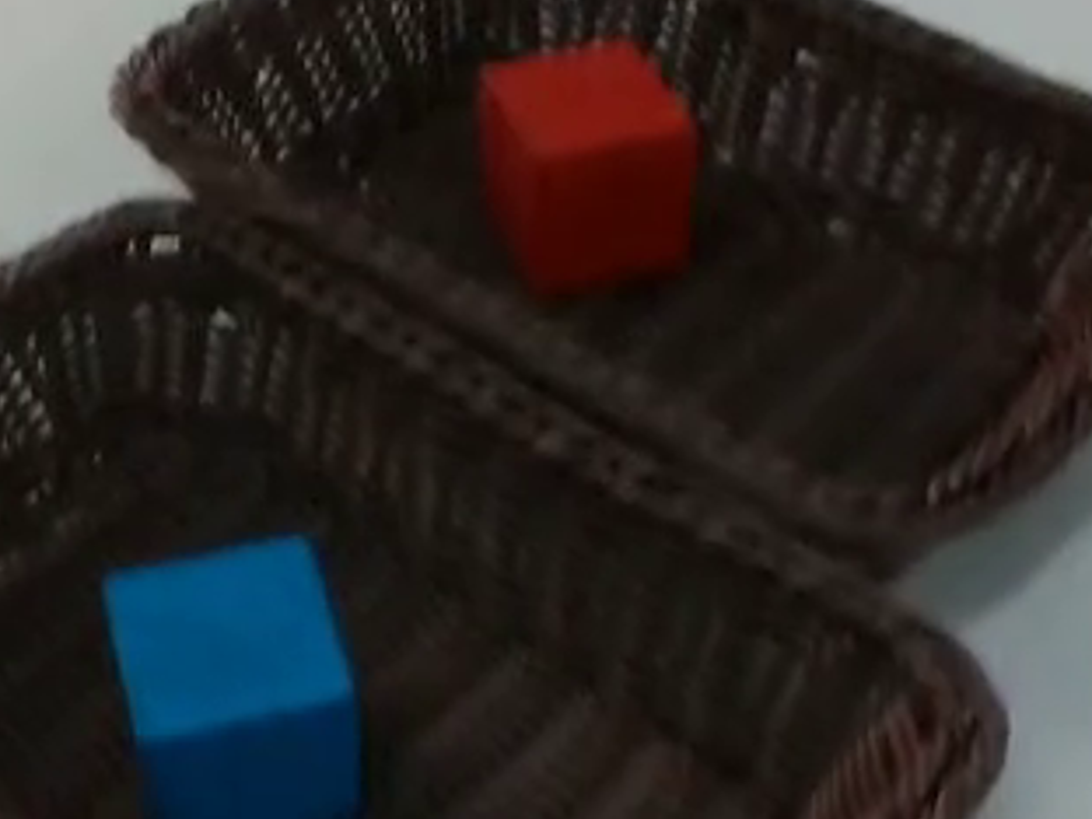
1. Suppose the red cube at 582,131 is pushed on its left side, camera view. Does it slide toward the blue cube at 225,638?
No.
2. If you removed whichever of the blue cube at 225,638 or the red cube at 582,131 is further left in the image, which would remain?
The red cube.
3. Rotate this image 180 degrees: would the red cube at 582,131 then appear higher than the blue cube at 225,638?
No.
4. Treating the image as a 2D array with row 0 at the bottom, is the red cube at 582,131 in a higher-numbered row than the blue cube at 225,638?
Yes.
